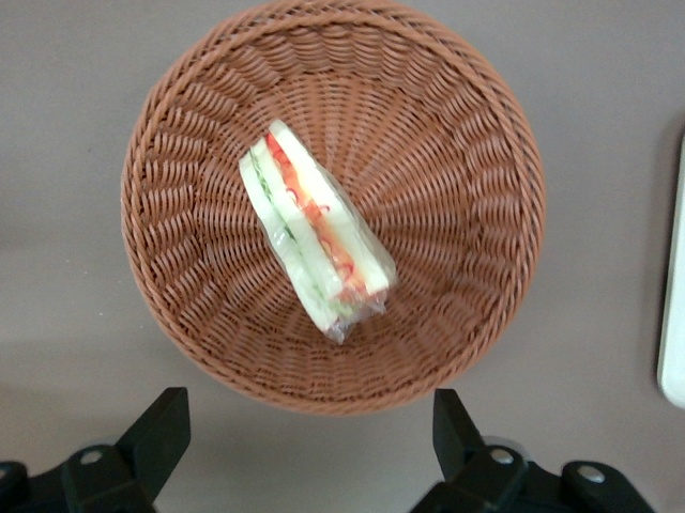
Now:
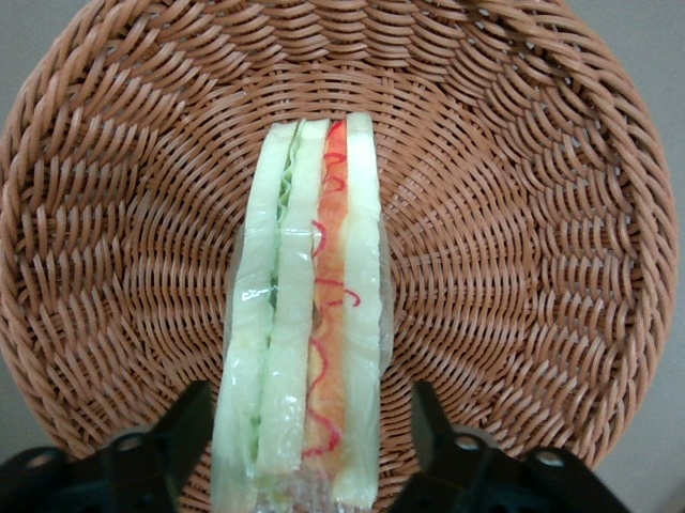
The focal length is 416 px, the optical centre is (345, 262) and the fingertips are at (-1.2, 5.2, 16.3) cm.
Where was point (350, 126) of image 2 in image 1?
[274, 132]
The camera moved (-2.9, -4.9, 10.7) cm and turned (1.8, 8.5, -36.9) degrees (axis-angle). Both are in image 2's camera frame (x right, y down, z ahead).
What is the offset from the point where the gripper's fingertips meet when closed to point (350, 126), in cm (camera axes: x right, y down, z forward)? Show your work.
In image 1: (274, 132)
Lens distortion: small
Corrected for the turn = (274, 132) rotated by (-1.8, -8.5, 36.9) degrees = (305, 107)
Disparity in x = 305 − 350 = -45 px
Pixels from centre = 305 − 345 = -40 px
Depth = (focal length × move right − pixels from centre × move ahead) ÷ disparity = (416 × (-2.9) − (-40) × 10.7) ÷ (-45) = (-1206.4 − (-428)) ÷ (-45) = -778.4 ÷ (-45) = 17.3 cm
Right of the camera = (x − centre x) × depth ÷ focal length = (350 − 345) × 17.3 ÷ 416 = 0.2 cm
Down from the camera = (y − centre y) × depth ÷ focal length = (126 − 262) × 17.3 ÷ 416 = -5.7 cm
Offset = (right, down, depth) − fingertips = (0.2, -5.7, 17.3) − (-1.2, 5.2, 16.3) = (1.4, -10.9, 1.0) cm
If I closed now, would that point be between the fingertips? no
